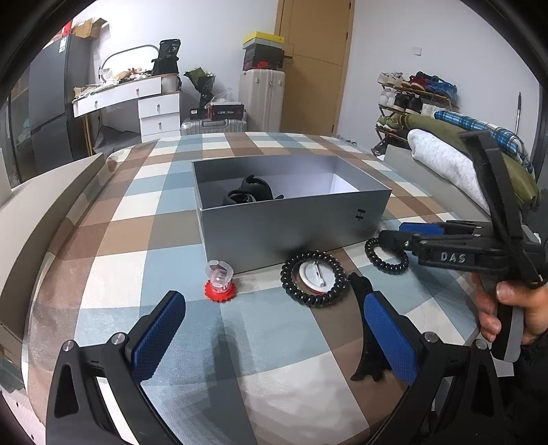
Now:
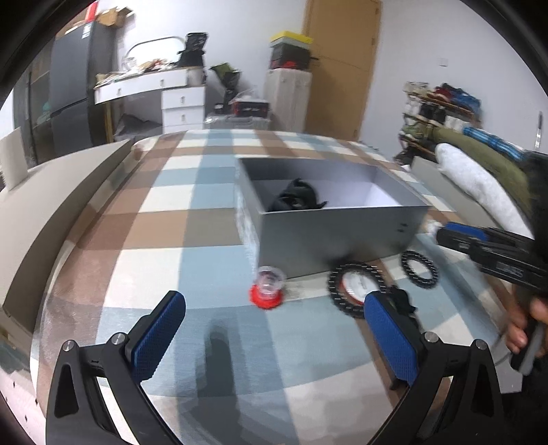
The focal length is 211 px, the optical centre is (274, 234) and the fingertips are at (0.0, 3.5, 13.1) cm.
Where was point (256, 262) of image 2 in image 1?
[207, 257]
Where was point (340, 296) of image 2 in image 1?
[295, 286]
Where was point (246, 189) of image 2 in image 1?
[197, 191]
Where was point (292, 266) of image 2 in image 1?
[244, 259]
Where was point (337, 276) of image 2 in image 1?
[292, 267]
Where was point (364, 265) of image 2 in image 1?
[322, 254]
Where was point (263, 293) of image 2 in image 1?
[215, 287]
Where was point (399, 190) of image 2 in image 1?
[358, 177]
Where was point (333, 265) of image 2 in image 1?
[288, 256]
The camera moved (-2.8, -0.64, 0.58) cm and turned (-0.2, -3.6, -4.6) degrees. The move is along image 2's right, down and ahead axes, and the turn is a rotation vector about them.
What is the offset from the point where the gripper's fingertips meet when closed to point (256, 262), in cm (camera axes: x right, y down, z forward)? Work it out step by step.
In image 1: (207, 257)
Lens distortion: small
Corrected for the turn = (207, 257) rotated by (0.2, 3.6, 4.6) degrees = (220, 251)
Parallax in x = 220 - 256 = -36 px
Pixels from centre = 220 - 274 = -54 px
Depth = (focal length · move right - pixels from centre · move ahead) / parallax = (211 · (-2.8) - (-54) · 0.58) / (-36) = (-590.8 - (-31.32)) / (-36) = -559.48 / (-36) = 15.5 cm
Right of the camera = (x - centre x) · depth / focal length = (256 - 274) · 15.5 / 211 = -1.3 cm
Down from the camera = (y - centre y) · depth / focal length = (262 - 234) · 15.5 / 211 = 2.1 cm
From the fingertips = (right, down, depth) - fingertips = (-1.3, 2.1, 15.5) - (0.0, 3.5, 13.1) = (-1.3, -1.4, 2.4) cm
If I closed now, would that point be between the fingertips? no
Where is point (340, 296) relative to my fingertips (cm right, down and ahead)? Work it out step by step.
In image 1: (295, 286)
Lens distortion: too large to triangulate
Depth ≈ 15.1 cm
Right of the camera ≈ 5.1 cm
Down from the camera ≈ 4.7 cm
From the fingertips = (right, down, depth) - fingertips = (5.1, 4.7, 15.1) - (0.0, 3.5, 13.1) = (5.1, 1.2, 2.0) cm
If I closed now, would that point be between the fingertips? no
